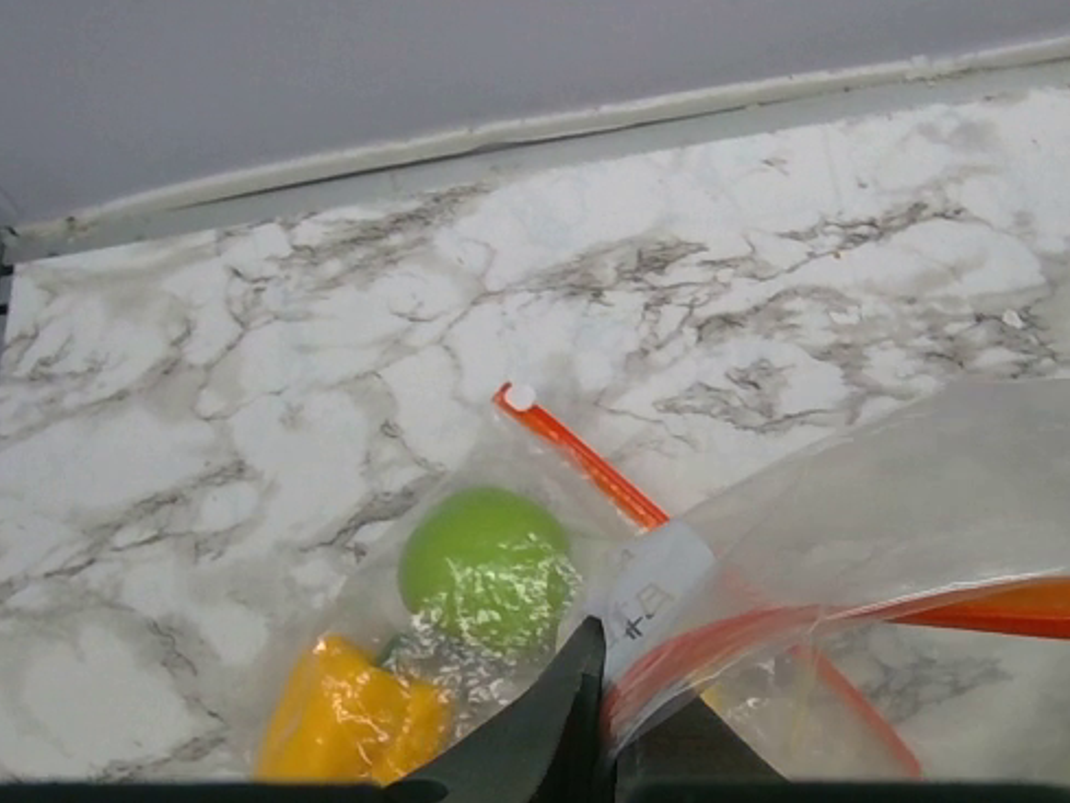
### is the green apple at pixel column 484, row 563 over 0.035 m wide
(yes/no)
Yes.

